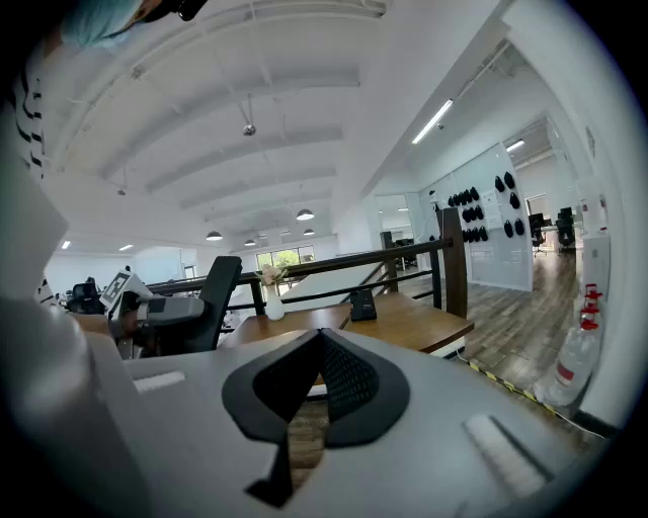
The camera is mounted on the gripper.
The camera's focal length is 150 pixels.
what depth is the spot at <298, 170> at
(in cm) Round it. Approximately 463 cm.
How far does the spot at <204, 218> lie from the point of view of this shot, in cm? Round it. Approximately 563 cm.
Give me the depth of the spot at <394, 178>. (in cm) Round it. Approximately 389 cm.
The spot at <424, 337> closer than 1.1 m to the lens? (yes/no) Yes.
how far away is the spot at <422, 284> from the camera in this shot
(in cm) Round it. Approximately 353 cm.
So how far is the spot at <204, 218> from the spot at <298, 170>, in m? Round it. Approximately 4.55 m.
